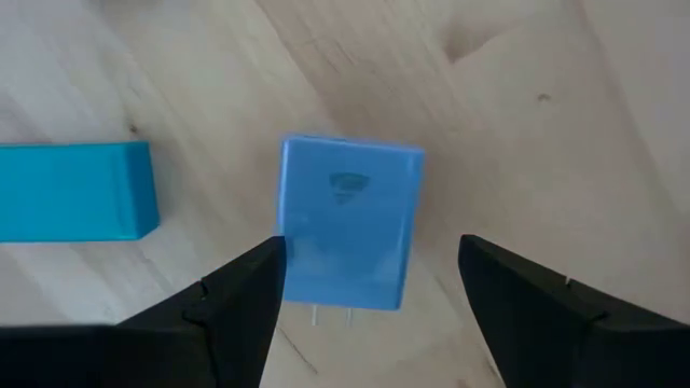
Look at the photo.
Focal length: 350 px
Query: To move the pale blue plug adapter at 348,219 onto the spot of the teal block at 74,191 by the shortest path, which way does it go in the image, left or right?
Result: Left
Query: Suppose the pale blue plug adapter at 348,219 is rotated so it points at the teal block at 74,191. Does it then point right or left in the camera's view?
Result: Left
